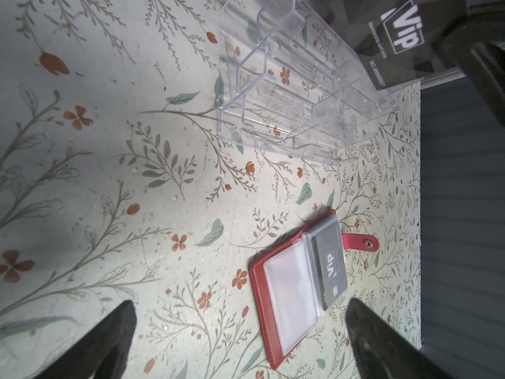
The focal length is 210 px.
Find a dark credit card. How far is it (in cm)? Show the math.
Pixel: (326, 242)
Opposite edges: (325, 229), (336, 299)
Apparent span = sqrt((336 - 325)**2 + (299 - 229)**2) = 71 px
True span ~ 8.5 cm
Distance = focal length * true span / apparent span = 210 * 8.5 / 71 = 25.1 cm
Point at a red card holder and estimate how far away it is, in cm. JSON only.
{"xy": [353, 241], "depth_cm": 29.0}
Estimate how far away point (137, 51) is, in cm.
13.5
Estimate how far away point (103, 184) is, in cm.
12.3
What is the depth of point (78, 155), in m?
0.116
